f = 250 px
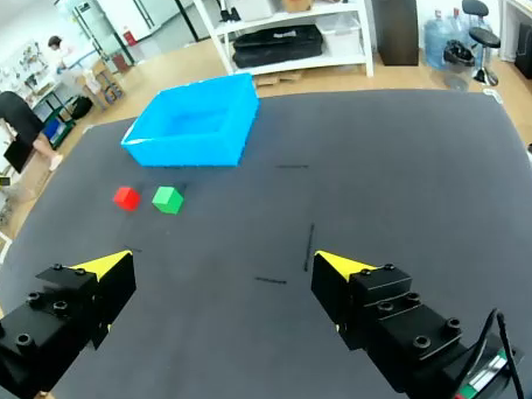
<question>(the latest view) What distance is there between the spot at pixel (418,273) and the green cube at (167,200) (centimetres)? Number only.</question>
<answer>34.1</answer>
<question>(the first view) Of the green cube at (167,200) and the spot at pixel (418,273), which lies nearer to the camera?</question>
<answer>spot at pixel (418,273)</answer>
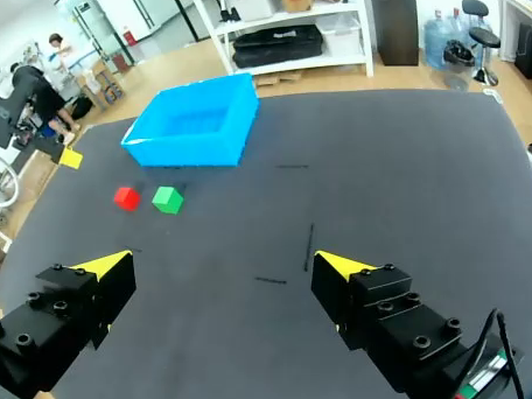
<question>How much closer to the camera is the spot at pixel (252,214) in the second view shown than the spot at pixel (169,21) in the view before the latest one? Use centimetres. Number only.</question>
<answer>250.5</answer>
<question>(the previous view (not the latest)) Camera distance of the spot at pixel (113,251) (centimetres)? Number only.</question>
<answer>34.8</answer>
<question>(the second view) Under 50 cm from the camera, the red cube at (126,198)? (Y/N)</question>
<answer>Y</answer>
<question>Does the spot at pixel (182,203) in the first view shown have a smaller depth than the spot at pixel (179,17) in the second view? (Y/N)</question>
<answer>Y</answer>
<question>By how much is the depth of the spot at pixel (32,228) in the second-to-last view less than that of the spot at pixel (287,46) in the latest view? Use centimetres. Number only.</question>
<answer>110.7</answer>
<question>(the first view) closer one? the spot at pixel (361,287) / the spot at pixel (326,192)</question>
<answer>spot at pixel (361,287)</answer>
